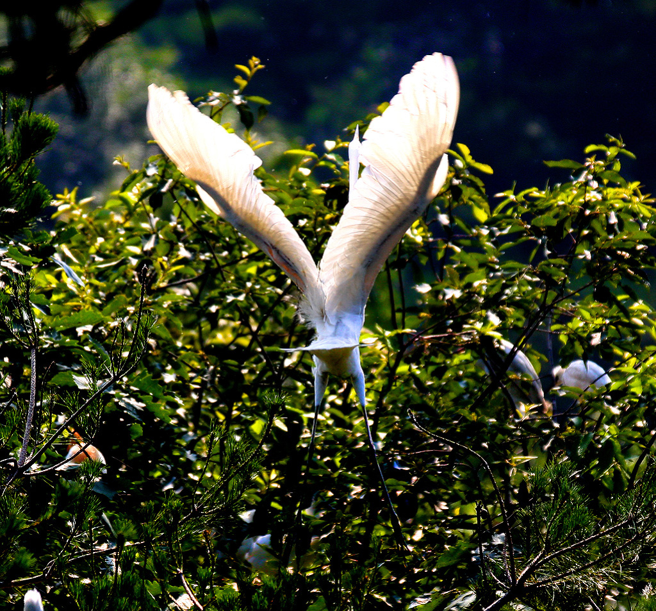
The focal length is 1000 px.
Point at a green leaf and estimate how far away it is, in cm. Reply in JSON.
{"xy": [78, 320], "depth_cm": 156.9}
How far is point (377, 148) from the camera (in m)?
1.671
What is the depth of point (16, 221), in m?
1.530
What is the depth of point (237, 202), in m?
1.835
